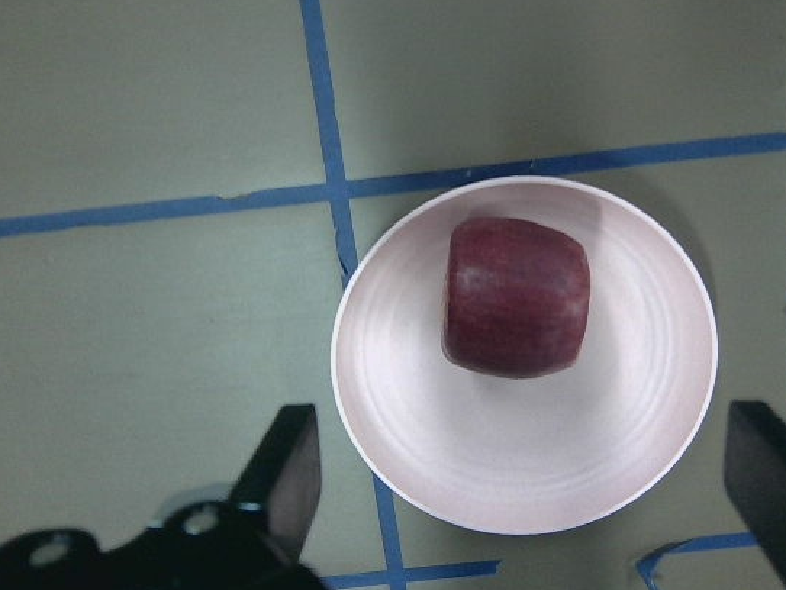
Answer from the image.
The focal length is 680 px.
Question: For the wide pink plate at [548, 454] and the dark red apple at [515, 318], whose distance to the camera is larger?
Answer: The wide pink plate.

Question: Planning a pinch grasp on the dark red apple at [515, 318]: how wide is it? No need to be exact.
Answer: 6cm.

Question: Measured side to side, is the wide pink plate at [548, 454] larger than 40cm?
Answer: No.

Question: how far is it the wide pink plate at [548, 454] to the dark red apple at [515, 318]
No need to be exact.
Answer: 13cm.

